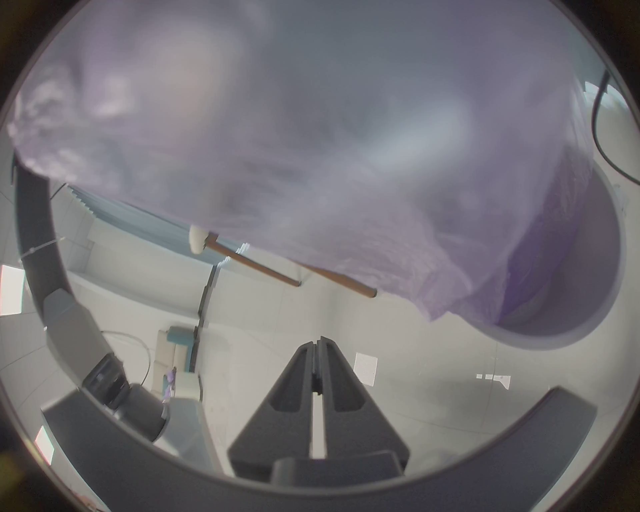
Input: What distance separates the spot at (393, 386) from the camera?
Output: About 305 millimetres
